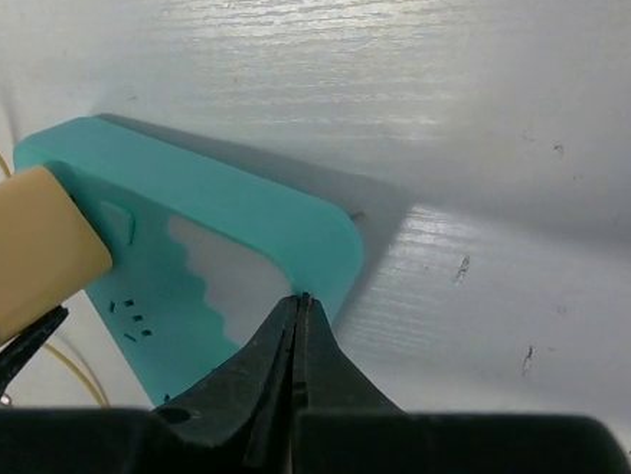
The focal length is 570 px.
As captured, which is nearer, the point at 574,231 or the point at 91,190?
the point at 574,231

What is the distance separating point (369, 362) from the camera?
0.21 metres

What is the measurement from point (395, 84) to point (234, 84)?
5.6 cm

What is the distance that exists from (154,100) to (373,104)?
8.4 cm

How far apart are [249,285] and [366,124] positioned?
6.0cm

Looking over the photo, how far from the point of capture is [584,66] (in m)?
0.14

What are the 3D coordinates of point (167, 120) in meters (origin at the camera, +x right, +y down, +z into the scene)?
(-0.054, -0.042, 0.206)

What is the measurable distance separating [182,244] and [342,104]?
0.06 m

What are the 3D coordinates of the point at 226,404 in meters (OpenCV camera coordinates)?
(-0.012, 0.024, 0.080)

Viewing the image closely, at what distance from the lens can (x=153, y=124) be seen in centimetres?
21.0

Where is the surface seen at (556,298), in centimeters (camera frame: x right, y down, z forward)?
(7.2, 1.9, 16.8)

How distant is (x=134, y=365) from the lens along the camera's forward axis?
8.53 inches

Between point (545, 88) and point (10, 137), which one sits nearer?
point (545, 88)

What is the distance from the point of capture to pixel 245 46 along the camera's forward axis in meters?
0.18

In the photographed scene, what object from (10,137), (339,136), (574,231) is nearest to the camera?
(574,231)

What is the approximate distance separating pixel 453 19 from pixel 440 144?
0.03m

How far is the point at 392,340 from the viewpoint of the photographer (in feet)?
0.66

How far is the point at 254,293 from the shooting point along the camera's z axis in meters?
0.16

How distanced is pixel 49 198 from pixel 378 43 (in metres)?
0.11

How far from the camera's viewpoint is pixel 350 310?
0.666 feet

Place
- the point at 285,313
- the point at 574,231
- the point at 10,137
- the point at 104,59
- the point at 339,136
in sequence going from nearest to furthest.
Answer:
the point at 285,313 < the point at 574,231 < the point at 339,136 < the point at 104,59 < the point at 10,137

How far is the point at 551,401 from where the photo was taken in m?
0.18

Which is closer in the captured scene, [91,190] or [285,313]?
[285,313]
